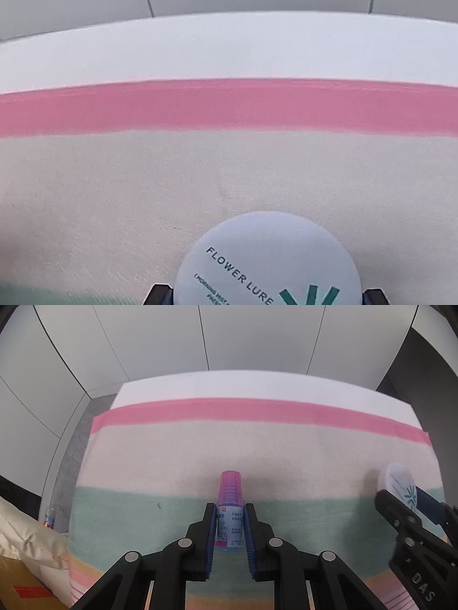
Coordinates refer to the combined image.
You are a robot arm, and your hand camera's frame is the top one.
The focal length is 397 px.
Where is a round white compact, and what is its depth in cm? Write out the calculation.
Position in the image: (267, 300)
Opposite edges: (173, 302), (362, 302)
Size in the image = 362 − 173 = 189 px
Physical size ≈ 5.5 cm
Distance from the camera = focal length × physical size / size in the image = 397 × 5.5 / 189 = 11.6 cm
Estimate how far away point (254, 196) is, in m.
0.167
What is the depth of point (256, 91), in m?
0.195
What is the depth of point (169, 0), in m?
0.753
